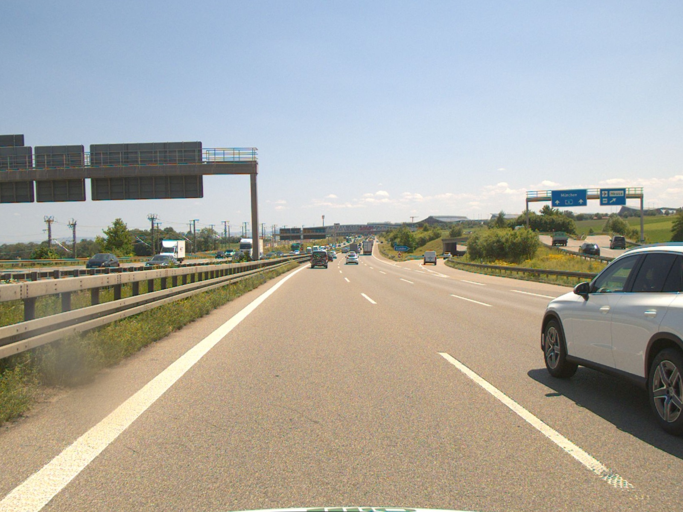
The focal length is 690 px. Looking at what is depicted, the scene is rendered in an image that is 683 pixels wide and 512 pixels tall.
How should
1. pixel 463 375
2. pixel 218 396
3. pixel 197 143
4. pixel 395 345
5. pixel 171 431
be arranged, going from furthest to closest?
pixel 197 143 → pixel 395 345 → pixel 463 375 → pixel 218 396 → pixel 171 431

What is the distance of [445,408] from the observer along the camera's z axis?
7118 millimetres

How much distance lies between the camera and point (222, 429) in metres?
6.07

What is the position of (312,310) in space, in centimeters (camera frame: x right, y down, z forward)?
(-83, 149, 1959)

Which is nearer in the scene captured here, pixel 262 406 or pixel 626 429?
pixel 626 429

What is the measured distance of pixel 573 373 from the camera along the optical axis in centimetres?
927

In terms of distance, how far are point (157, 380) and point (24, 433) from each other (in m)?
2.49

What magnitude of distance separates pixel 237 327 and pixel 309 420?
8485mm

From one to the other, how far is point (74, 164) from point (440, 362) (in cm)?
5101

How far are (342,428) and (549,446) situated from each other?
69.9 inches

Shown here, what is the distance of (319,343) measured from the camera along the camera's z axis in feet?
40.5

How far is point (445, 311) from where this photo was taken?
20.1 metres

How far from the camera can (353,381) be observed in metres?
8.66

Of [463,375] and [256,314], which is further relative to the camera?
[256,314]

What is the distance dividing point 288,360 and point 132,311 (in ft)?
11.4

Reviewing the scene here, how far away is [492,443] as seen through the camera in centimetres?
586

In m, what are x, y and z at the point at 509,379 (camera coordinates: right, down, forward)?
(2.15, 1.50, 8.88)

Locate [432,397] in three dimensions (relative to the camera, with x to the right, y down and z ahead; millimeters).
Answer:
(1008, 1493, 7667)

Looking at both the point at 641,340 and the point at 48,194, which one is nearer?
the point at 641,340

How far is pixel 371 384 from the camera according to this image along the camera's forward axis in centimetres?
839

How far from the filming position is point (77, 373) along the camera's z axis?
7810 mm

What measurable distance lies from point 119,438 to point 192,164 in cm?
4935

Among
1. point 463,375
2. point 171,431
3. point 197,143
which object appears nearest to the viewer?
point 171,431
